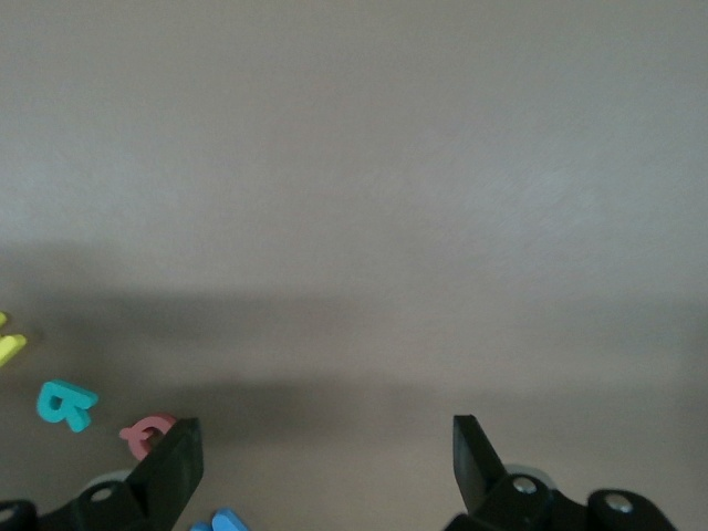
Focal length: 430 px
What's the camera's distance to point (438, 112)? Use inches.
10.8
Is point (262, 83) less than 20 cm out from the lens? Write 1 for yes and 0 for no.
0
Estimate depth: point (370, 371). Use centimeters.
27.9
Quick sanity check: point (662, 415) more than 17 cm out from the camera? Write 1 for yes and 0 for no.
1
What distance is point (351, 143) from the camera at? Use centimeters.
27.6
